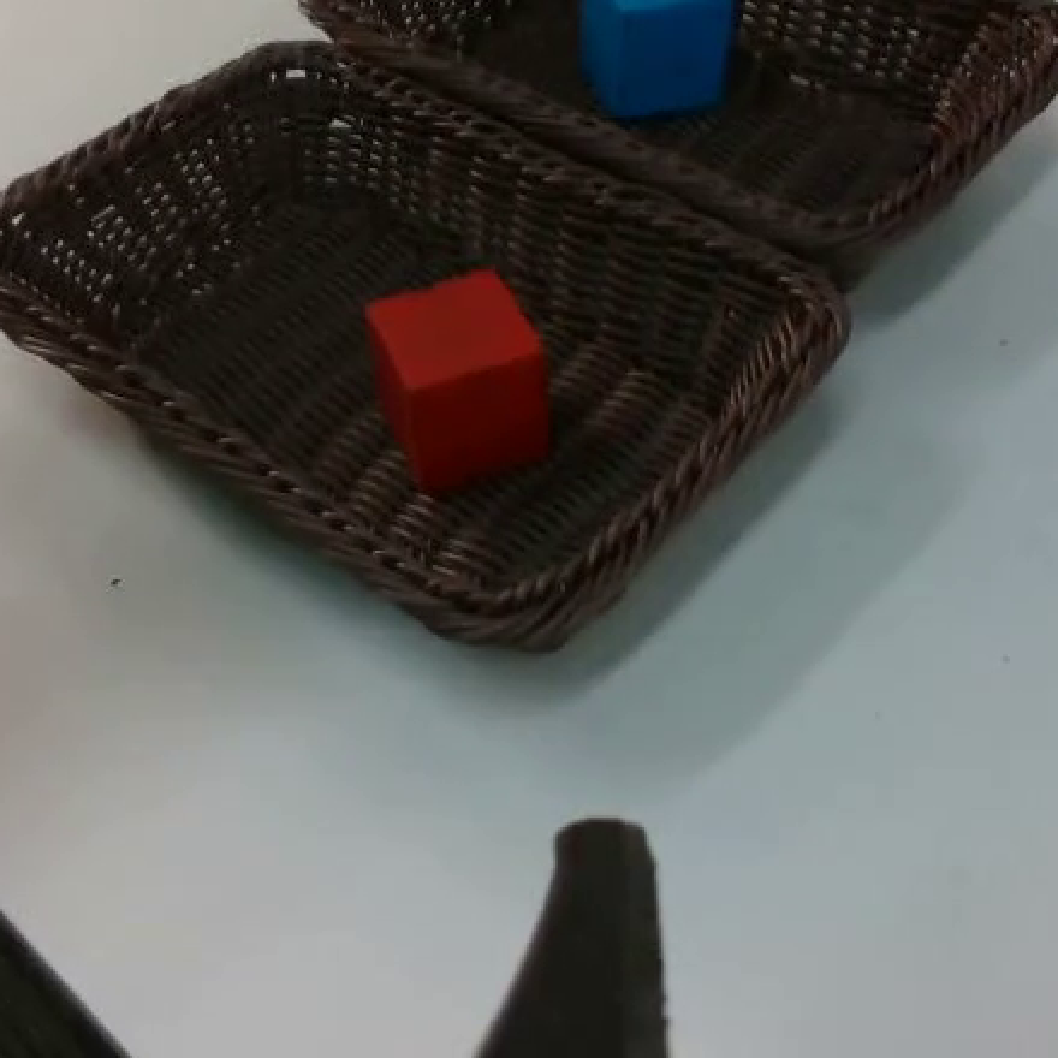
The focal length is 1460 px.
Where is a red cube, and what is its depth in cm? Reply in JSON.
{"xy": [455, 376], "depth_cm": 47.4}
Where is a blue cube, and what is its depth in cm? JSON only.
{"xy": [655, 27], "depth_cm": 61.1}
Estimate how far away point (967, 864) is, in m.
0.42
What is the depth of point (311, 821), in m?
0.44
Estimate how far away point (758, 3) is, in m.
0.67
